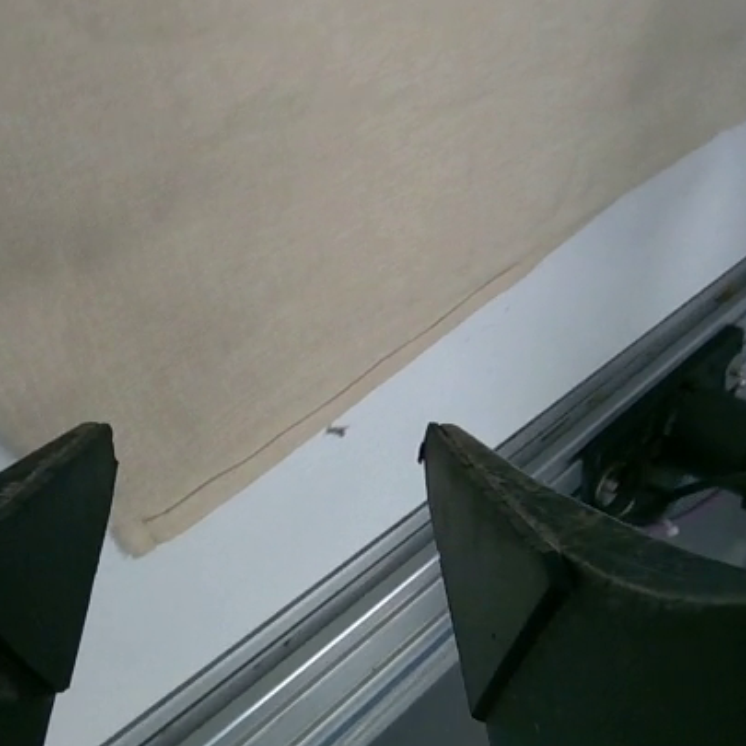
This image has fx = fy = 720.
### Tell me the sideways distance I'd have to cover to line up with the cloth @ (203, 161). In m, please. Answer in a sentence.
Compared with the fingertips, the cloth @ (203, 161) sits off to the side by 0.023 metres to the left.

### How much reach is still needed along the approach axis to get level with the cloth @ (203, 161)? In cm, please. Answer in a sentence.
For the fingertips to be even with the cloth @ (203, 161), the arm must advance 11.1 centimetres.

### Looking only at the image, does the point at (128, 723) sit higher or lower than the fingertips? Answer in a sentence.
In the image, the point at (128, 723) appears lower than the fingertips.

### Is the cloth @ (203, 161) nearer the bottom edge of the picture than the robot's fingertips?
No.

